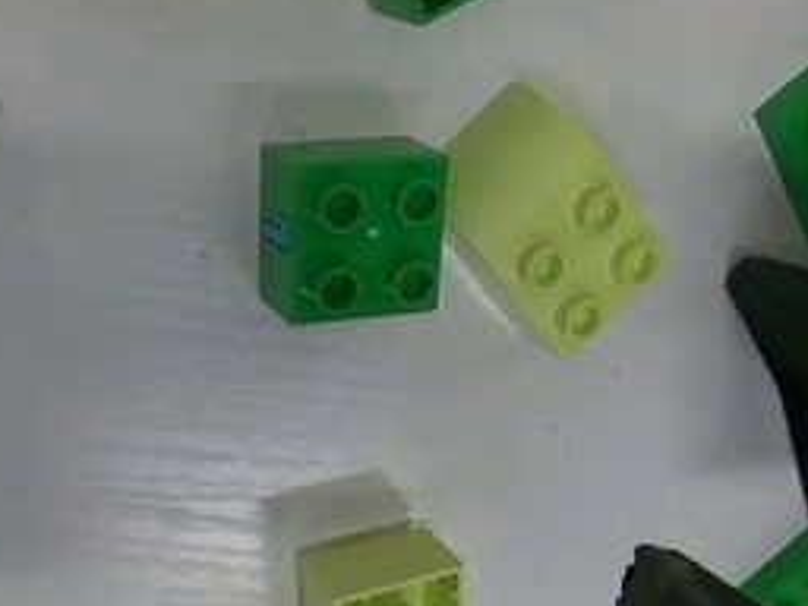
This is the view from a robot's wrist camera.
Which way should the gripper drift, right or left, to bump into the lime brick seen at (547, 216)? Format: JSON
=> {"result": "right"}
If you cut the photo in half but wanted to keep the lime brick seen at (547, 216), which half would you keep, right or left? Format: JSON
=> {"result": "right"}
